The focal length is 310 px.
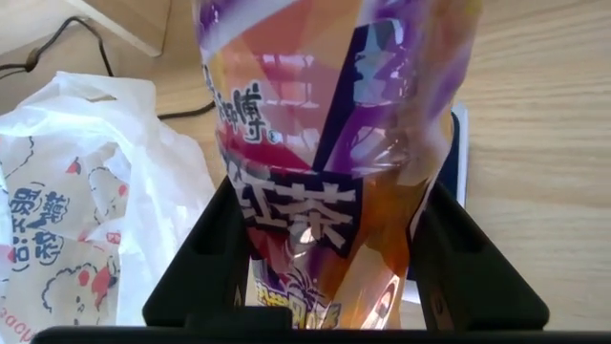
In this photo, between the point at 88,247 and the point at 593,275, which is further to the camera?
the point at 88,247

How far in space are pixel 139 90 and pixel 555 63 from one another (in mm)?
294

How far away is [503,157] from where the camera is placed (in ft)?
0.645

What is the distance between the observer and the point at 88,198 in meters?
0.337

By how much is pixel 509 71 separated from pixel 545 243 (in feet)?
0.362

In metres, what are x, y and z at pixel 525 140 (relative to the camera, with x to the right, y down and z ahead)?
(0.139, -0.020, 0.191)

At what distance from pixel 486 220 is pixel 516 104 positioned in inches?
3.01

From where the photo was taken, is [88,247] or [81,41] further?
[81,41]

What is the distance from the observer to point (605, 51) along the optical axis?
0.181 meters

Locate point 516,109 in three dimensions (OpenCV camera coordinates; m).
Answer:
(0.136, -0.040, 0.197)

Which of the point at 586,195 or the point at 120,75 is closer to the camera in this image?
the point at 586,195

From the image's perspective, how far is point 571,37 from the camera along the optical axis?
190 mm

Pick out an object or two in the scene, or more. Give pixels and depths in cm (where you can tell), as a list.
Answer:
- bottle (333,143)
- bag (86,191): 33.5 cm
- scanner (456,172)

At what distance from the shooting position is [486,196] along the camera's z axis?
19.9 cm

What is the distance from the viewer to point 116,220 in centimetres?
33.3

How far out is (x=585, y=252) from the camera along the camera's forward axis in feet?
0.557

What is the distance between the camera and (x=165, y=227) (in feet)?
0.676

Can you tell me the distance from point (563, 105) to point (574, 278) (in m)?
0.100
